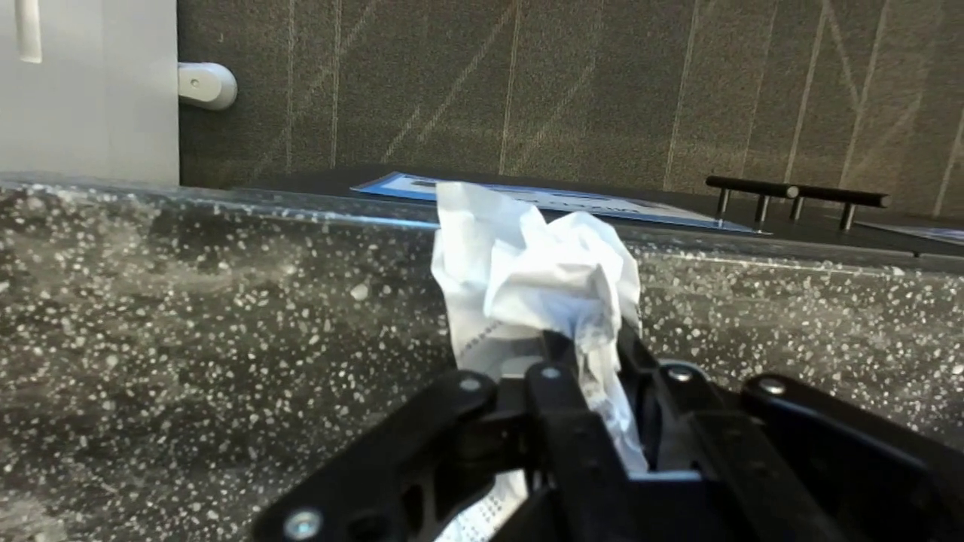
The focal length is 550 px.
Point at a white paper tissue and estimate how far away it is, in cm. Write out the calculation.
Position in the image: (533, 275)
Opposite edges: (450, 331), (638, 324)
Apparent size = √((638 − 450)² + (331 − 324)²) = 188 px
Physical size ≈ 5.8 cm
Depth = focal length × physical size / apparent size = 550 × 5.8 / 188 = 17.0 cm
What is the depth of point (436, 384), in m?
0.121
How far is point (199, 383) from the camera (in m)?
0.185
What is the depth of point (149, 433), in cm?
18.8
